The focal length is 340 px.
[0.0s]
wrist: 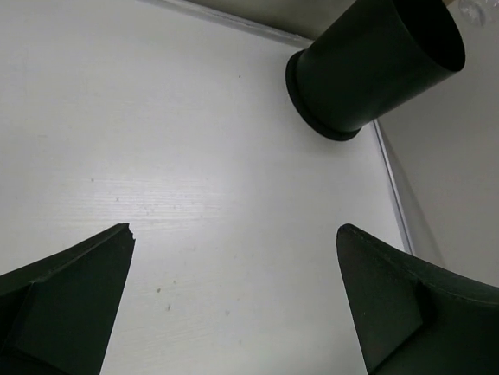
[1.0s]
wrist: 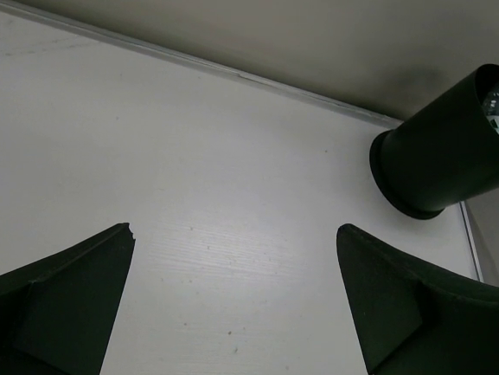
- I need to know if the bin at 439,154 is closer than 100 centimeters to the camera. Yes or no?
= yes
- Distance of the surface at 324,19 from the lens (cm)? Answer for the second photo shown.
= 65.4
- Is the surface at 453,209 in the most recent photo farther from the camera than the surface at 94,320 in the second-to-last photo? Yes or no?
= yes
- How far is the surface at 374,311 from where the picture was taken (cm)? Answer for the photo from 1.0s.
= 10.7
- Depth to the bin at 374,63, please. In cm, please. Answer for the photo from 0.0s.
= 57.7
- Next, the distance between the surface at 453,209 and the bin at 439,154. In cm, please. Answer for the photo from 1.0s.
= 26.5
